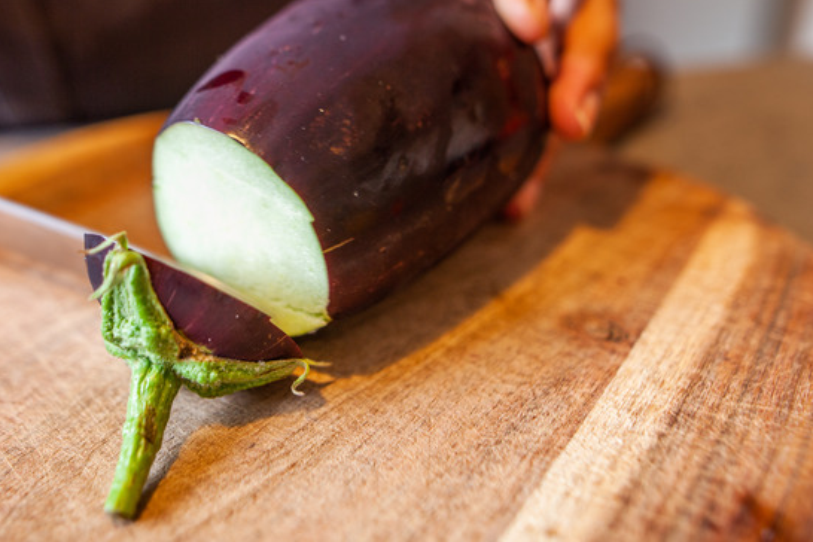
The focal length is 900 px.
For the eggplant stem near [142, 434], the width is 1.0 cm.
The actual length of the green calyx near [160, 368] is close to 7.3 cm.
